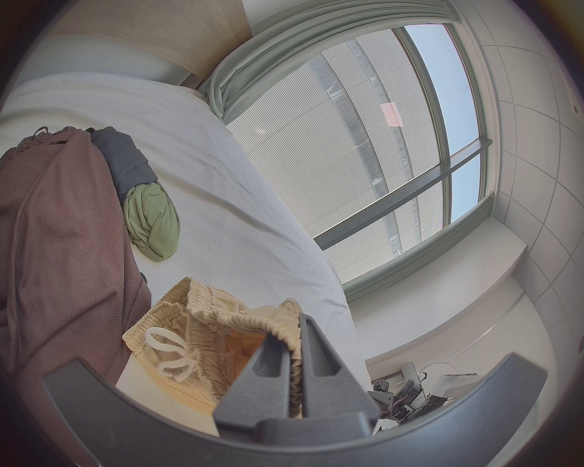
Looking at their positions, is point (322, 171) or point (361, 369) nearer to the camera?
point (361, 369)

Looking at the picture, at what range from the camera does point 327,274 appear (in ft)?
3.839

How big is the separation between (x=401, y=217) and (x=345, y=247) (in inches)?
26.28

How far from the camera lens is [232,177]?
0.593 metres

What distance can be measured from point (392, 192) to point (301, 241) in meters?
1.083

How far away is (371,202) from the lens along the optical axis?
142.2cm

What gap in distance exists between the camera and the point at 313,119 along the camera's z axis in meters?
0.979

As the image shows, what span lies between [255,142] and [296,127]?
316 mm

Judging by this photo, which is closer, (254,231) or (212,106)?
(254,231)

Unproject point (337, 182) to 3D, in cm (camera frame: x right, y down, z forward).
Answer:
(39.1, -43.3, 128.5)

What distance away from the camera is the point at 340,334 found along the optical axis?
2.380 feet

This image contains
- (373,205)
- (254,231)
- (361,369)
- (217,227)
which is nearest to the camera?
(217,227)

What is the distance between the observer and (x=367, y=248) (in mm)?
1610

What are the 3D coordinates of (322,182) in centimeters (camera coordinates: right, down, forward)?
(25.6, -42.4, 127.5)

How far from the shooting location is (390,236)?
5.080ft

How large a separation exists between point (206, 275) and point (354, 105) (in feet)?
4.508

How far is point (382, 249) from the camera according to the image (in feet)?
5.378

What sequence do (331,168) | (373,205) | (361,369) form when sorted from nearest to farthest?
(361,369), (331,168), (373,205)

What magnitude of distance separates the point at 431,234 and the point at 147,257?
247.4 centimetres

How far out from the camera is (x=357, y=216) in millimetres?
1468

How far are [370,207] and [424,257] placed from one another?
108.7cm

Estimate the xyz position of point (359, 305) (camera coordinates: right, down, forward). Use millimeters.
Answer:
(915, 970, 1919)

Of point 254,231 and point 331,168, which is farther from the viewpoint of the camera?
point 331,168
